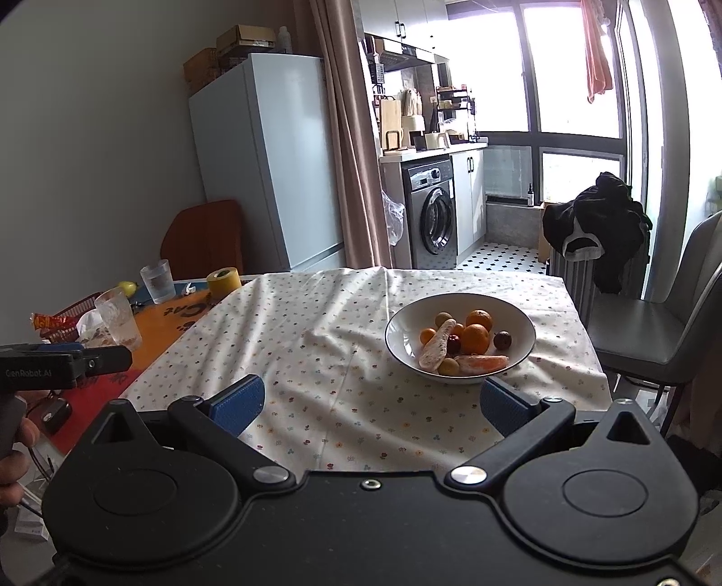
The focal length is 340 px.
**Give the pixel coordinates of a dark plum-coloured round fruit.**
(502, 339)

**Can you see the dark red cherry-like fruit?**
yep

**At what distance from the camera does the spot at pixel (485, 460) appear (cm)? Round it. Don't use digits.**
six centimetres

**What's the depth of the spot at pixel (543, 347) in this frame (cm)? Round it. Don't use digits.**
forty-three centimetres

